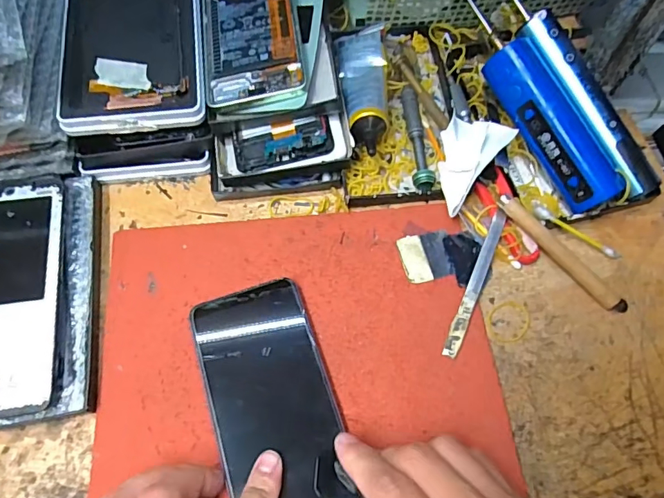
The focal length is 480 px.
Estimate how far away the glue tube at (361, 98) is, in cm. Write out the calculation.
Edge pixels: (358, 31), (372, 155)
Actual size parallel to the image plane: about 9.9 cm
Apparent size = sqrt((372 - 358)^2 + (155 - 31)^2) = 125 px
Distance = focal length * actual size / apparent size = 480 * 9.9 / 125 = 38.0 cm
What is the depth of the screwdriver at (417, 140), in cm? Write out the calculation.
Edge pixels: (405, 86), (427, 194)
Actual size parallel to the image plane: about 8.6 cm
Apparent size = sqrt((427 - 405)^2 + (194 - 86)^2) = 110 px
Distance = focal length * actual size / apparent size = 480 * 8.6 / 110 = 37.5 cm
